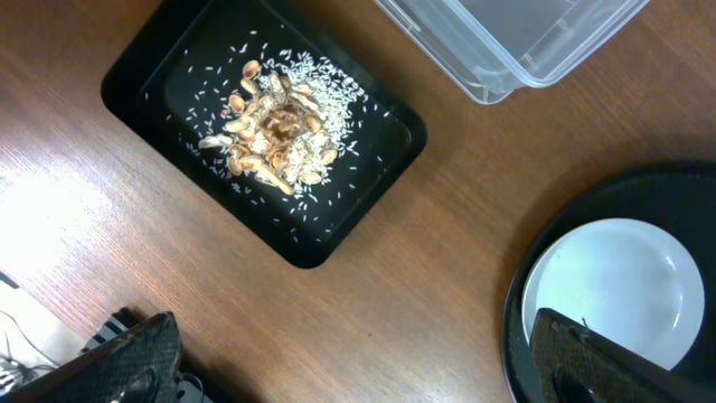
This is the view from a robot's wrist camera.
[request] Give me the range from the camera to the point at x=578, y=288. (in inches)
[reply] 15.2 in.
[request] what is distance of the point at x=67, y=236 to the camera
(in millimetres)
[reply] 393 mm.
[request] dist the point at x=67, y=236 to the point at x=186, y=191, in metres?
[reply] 0.143 m.
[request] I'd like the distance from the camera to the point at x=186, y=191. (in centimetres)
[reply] 38.6 cm.
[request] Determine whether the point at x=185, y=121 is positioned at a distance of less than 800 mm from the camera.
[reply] Yes.
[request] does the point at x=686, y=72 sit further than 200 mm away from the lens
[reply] Yes.
